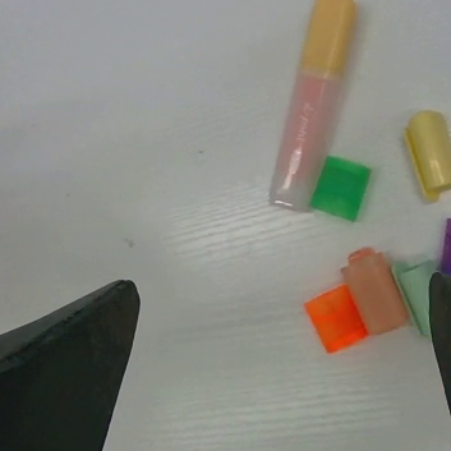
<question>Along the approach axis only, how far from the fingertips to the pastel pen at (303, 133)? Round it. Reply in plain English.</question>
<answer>Along the gripper's pointing direction, the pastel pen at (303, 133) lies ahead of the fingertips by 0.13 m.</answer>
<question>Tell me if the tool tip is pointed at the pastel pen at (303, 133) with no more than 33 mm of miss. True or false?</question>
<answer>False</answer>
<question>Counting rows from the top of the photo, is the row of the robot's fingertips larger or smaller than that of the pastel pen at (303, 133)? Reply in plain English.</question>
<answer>The row number is larger for the robot's fingertips.</answer>
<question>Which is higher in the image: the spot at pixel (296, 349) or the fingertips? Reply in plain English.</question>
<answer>The fingertips are higher in the image.</answer>
